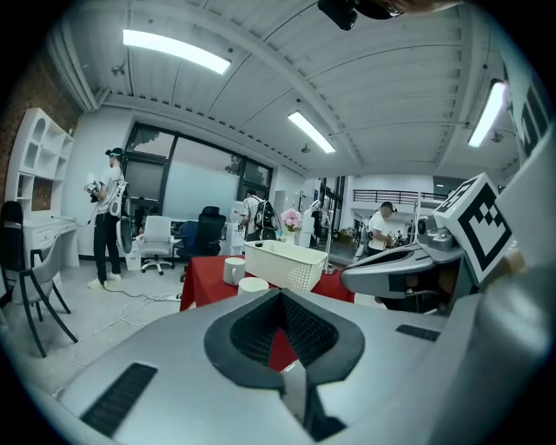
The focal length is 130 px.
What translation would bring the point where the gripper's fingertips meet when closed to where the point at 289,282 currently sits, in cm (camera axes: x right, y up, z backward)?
(3.6, -16.9, -36.6)

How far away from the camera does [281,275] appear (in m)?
0.496

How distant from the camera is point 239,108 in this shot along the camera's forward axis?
1807 millimetres

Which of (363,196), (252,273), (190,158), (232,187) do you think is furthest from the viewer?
(363,196)

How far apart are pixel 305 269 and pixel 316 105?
6.845 ft

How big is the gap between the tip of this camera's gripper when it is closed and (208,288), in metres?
0.438

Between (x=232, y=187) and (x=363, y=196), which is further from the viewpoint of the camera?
(x=363, y=196)

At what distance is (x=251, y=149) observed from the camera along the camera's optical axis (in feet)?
9.316

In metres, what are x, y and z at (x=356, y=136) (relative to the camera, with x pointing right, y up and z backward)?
(1.509, 1.693, -2.035)

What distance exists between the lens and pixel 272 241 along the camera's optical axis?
2.656ft

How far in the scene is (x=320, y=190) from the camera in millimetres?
4916

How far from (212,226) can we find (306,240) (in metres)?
2.938

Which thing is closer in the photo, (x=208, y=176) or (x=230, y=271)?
(x=230, y=271)

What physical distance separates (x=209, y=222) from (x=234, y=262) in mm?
1809

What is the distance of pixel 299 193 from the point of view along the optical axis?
3648mm

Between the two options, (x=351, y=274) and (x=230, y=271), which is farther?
(x=230, y=271)

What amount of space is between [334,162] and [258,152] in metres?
2.111

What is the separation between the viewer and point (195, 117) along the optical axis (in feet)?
6.190

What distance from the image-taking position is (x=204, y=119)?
2015mm

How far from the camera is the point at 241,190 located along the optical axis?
3.216 metres

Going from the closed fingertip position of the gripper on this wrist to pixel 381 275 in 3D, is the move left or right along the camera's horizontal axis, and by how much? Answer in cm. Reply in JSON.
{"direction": "right", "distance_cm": 9.9}

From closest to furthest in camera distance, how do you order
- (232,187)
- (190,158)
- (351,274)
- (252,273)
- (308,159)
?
1. (351,274)
2. (252,273)
3. (190,158)
4. (232,187)
5. (308,159)

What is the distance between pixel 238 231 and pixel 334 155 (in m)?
2.944

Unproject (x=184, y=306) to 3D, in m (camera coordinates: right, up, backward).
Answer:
(-0.560, -0.495, -0.612)

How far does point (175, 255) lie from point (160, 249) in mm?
474

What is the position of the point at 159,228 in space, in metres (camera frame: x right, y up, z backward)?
(-2.038, -0.075, -1.807)

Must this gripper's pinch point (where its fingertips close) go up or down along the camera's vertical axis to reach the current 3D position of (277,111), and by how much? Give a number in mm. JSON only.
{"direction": "up", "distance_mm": 1980}
